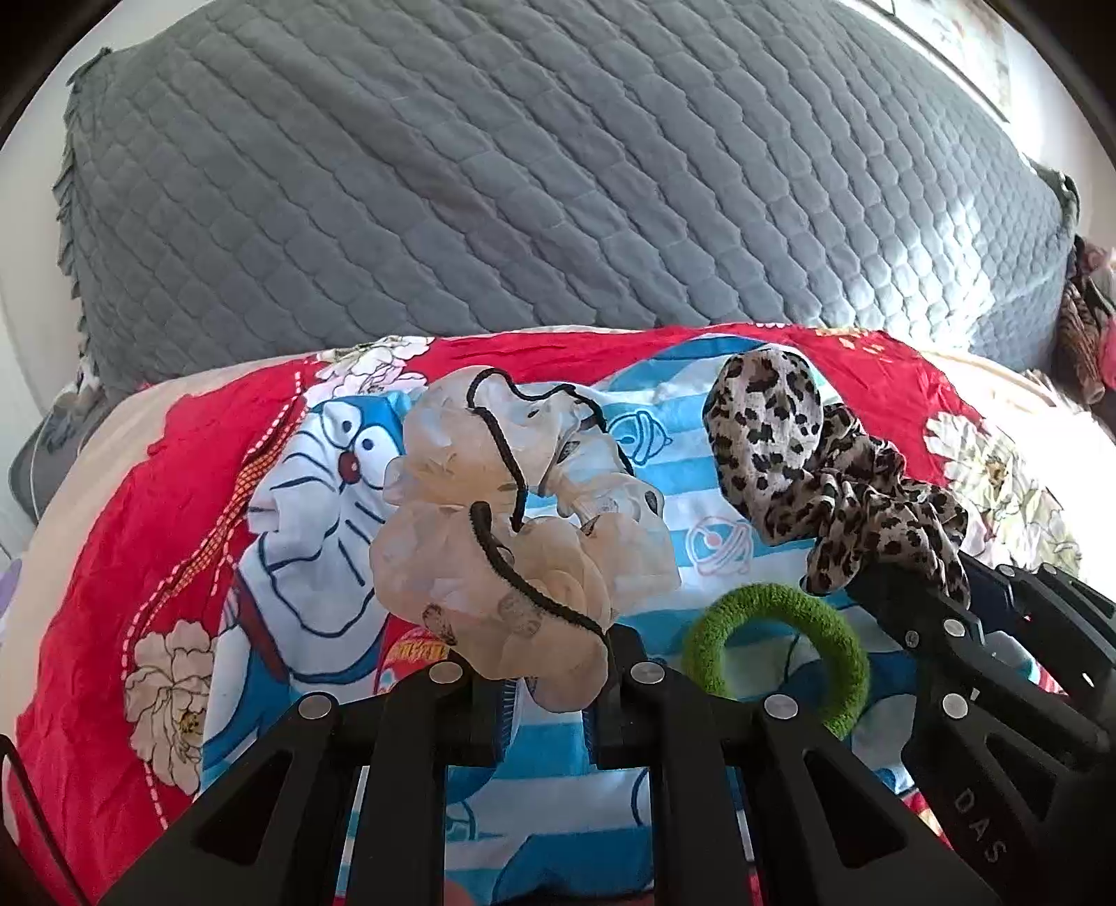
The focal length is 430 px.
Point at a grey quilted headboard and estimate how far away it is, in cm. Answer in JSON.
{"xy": [280, 174], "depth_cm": 29.1}
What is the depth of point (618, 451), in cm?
13.4
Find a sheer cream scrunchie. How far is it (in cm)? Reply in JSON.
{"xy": [524, 596], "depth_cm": 7.8}
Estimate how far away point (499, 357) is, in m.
0.332
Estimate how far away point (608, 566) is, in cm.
9.8
